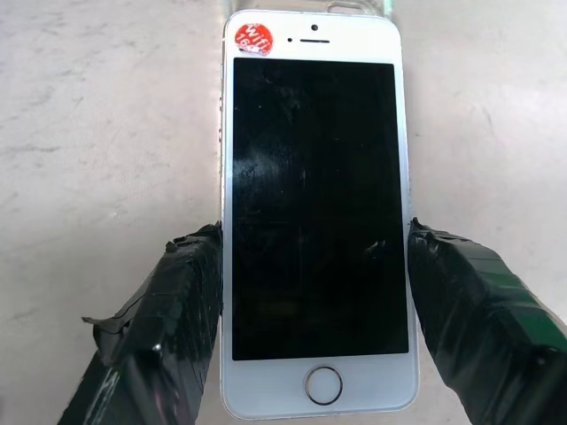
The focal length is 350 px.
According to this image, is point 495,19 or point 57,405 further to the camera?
point 495,19

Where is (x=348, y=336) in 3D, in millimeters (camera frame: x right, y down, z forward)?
(19, 34, 95)

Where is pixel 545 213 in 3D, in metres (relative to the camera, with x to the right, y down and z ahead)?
(0.099, 0.001, 0.128)

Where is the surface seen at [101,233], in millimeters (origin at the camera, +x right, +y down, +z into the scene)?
(-53, 6, 103)

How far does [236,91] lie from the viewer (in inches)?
4.03

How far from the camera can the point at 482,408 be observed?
0.210ft

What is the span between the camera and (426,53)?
128 millimetres

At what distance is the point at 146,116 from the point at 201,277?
6.1 cm

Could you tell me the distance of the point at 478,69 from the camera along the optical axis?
5.15 inches

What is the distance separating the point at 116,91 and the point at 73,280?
0.193 feet

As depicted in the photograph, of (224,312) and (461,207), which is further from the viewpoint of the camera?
(461,207)

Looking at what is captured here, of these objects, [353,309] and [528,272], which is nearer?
[353,309]

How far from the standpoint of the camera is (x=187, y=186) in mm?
109

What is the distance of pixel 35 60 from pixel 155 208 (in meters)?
0.06

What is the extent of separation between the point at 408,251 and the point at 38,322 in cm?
10.6

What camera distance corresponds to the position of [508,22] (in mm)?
135

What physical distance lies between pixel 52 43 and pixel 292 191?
0.09m

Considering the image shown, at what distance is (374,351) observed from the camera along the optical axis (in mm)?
95

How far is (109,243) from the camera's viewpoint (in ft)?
0.34

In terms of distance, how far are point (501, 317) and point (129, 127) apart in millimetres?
107

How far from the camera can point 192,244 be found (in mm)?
84
